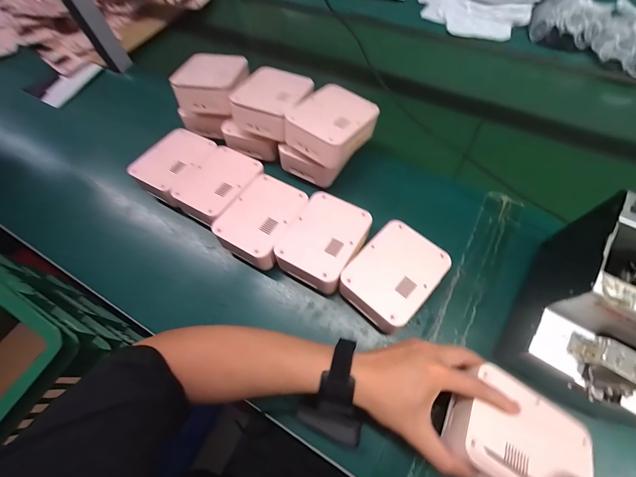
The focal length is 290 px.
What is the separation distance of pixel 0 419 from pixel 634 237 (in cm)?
71.5

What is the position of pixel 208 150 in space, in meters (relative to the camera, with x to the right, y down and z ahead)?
(-0.187, -0.151, 0.489)

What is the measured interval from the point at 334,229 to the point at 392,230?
81mm

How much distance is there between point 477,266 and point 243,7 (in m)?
1.04

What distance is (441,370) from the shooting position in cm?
27.4

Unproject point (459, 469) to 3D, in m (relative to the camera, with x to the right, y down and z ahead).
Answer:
(0.129, 0.211, 0.261)

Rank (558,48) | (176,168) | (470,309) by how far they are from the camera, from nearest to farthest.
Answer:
(470,309)
(176,168)
(558,48)

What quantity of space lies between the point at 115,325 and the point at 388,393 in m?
0.59

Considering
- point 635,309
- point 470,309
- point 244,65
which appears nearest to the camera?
point 635,309

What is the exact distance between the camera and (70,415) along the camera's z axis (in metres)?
0.22

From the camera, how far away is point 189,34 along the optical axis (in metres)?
0.84

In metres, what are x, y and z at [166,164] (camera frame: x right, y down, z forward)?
(-0.247, -0.121, 0.467)

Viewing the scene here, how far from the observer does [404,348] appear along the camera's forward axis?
31.1 cm

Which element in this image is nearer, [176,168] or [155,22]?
[176,168]

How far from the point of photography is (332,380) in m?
0.29

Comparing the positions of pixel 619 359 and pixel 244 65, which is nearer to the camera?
pixel 619 359

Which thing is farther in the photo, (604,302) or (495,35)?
(495,35)

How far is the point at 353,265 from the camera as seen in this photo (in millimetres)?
376

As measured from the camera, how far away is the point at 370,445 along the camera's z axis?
1.103ft

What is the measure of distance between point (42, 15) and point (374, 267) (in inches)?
43.29

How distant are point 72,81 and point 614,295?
3.467 ft

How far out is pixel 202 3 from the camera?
2.543 ft

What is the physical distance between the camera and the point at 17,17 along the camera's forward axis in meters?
0.77
